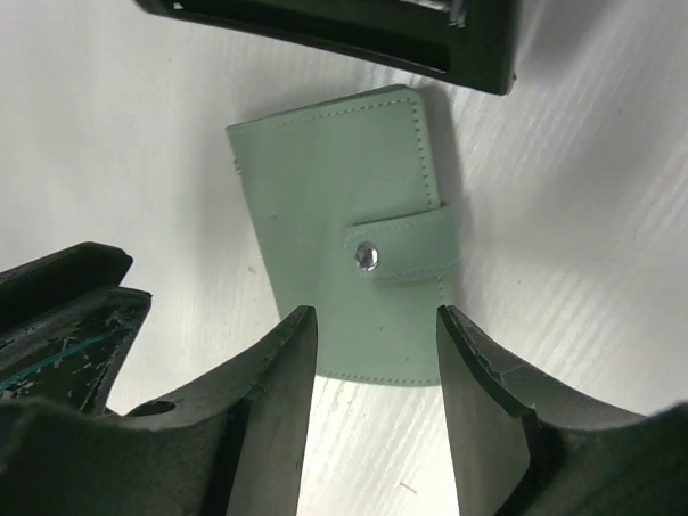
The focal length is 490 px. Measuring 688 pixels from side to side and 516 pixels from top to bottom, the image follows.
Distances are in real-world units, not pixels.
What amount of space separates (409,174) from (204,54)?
0.099 metres

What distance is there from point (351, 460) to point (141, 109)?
0.188 meters

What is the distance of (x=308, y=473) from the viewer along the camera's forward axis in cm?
26.1

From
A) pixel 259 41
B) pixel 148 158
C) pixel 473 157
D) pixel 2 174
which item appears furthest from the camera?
pixel 2 174

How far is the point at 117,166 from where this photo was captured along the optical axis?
239 mm

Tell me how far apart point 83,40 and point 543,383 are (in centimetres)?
23.0

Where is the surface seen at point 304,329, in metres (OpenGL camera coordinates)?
(-0.009, -0.018, -0.123)

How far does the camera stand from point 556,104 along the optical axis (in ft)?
0.466

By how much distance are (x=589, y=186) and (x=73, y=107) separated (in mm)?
226

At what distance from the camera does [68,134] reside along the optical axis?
246 millimetres

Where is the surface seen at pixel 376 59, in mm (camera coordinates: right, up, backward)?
(9, 54, -133)

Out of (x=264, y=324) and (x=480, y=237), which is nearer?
(x=480, y=237)

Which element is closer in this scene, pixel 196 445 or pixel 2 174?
pixel 196 445

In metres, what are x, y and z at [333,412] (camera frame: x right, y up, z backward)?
(-0.005, -0.074, -0.234)

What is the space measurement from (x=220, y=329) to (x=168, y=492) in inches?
7.86

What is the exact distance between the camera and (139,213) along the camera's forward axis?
244 mm

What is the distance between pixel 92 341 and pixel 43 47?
6.46 inches

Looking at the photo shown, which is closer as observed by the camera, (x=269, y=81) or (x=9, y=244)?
(x=269, y=81)

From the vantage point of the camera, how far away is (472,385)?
0.088 metres

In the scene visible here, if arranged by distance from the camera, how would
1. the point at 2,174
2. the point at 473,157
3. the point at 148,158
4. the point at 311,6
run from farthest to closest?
the point at 2,174 → the point at 148,158 → the point at 473,157 → the point at 311,6

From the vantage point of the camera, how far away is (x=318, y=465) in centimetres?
25.4

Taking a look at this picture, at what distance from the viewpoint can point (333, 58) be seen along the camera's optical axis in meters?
0.170

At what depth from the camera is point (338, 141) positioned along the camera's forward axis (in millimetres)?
161
